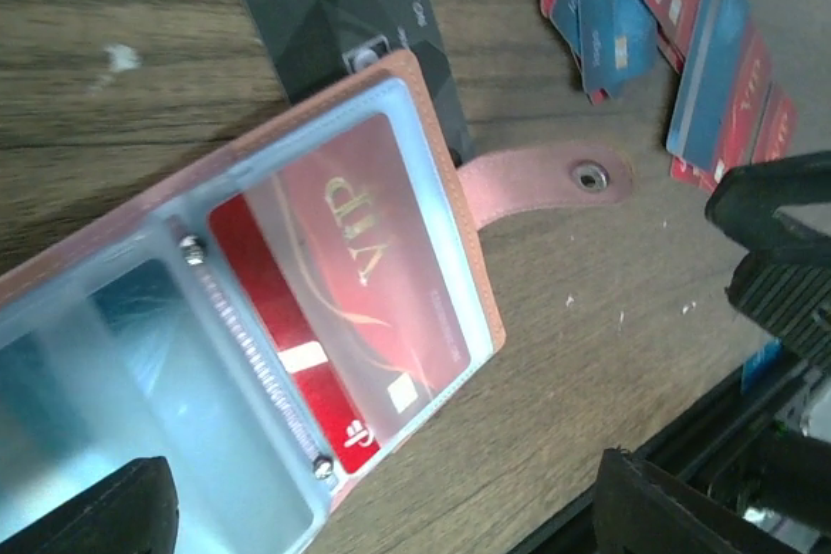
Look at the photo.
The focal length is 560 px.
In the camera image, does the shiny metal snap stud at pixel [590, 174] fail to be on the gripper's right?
No

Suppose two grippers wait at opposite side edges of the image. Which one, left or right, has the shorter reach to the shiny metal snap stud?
Right

